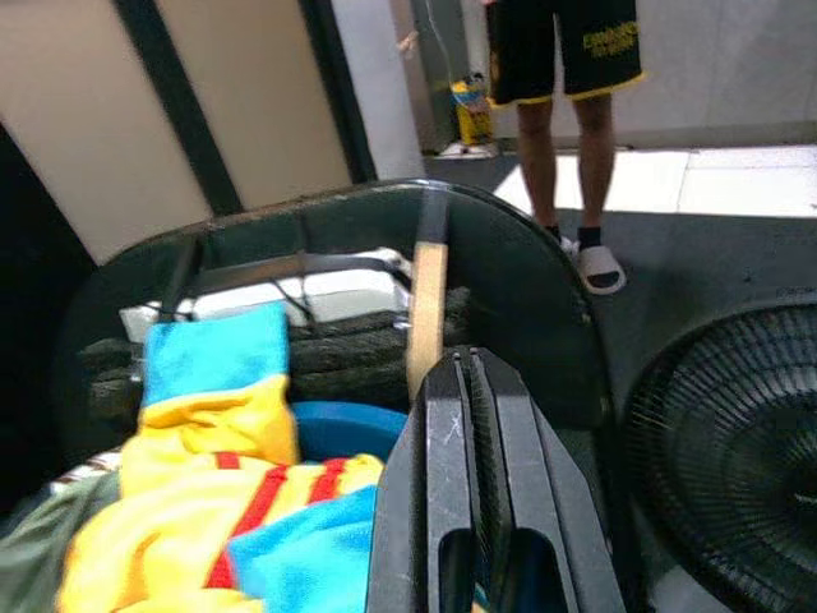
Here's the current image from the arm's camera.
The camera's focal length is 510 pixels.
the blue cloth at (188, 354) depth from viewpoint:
31cm.
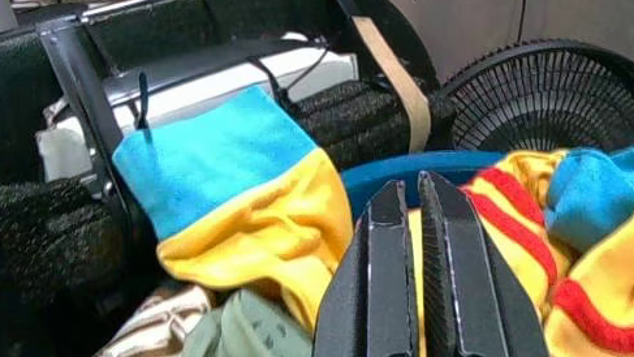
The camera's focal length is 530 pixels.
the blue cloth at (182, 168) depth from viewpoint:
25cm.
